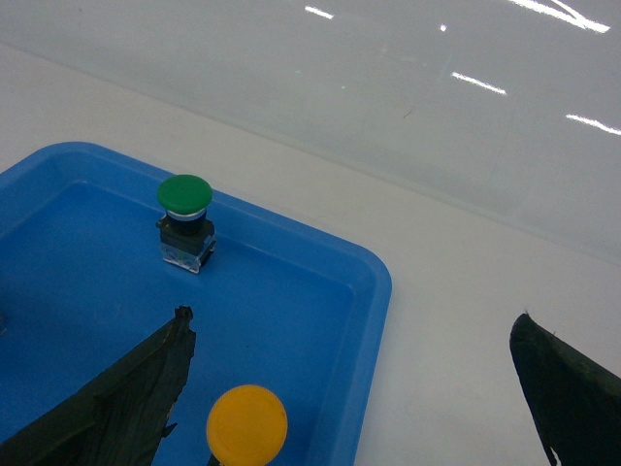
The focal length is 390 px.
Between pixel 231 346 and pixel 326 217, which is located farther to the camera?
pixel 326 217

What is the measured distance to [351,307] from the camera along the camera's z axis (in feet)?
1.086

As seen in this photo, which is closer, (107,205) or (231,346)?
(231,346)

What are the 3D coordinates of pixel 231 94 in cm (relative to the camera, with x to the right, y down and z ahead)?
(-10.9, -18.6, 49.2)

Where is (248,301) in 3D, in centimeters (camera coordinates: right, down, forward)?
(-5.5, 4.8, 31.3)

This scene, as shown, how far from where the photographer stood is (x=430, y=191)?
0.494 metres

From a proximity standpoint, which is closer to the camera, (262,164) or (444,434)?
(444,434)

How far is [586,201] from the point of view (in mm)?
460

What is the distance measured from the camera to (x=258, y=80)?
1.561 ft

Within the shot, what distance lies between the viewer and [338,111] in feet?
1.552

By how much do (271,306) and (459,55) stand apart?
0.332 metres

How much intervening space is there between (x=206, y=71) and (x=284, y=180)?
0.184 meters

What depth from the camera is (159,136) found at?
1.446 feet

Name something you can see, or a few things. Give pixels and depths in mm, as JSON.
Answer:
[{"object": "yellow button", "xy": [246, 424], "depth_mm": 182}, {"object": "green button", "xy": [184, 193], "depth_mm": 272}]

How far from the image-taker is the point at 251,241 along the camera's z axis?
1.143 ft

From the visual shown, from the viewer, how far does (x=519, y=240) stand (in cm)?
45.7

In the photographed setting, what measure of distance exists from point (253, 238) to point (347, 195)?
14.1cm

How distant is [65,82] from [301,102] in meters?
0.288
